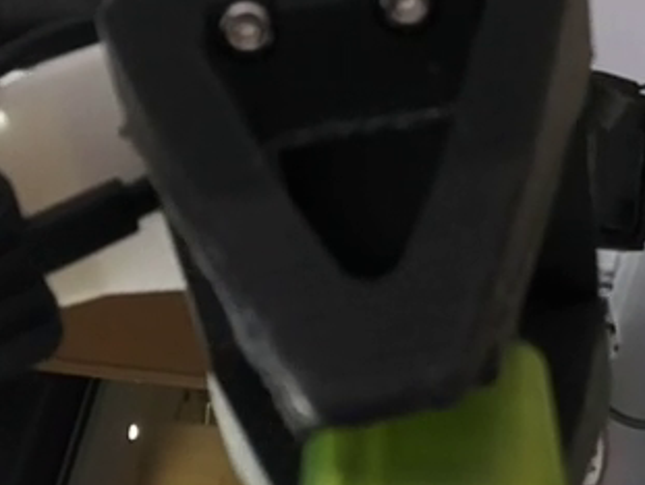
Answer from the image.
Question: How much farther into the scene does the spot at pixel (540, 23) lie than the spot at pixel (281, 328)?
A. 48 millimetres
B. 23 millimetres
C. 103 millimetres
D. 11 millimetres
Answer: B

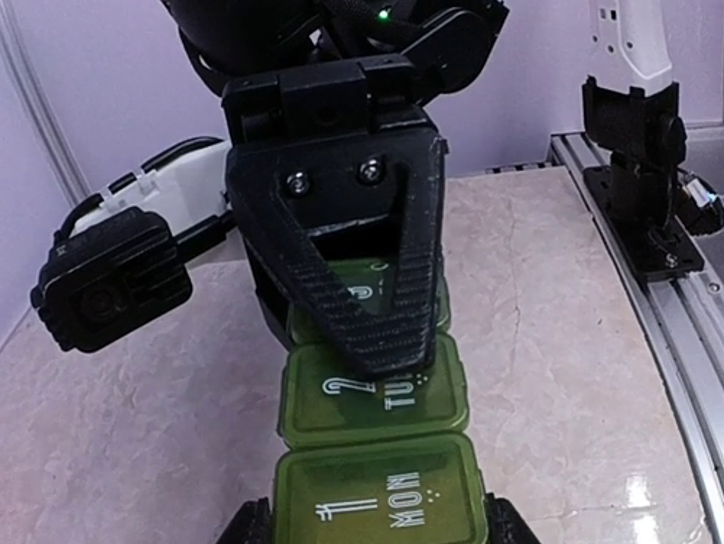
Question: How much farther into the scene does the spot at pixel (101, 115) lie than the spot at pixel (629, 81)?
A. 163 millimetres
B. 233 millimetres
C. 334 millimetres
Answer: C

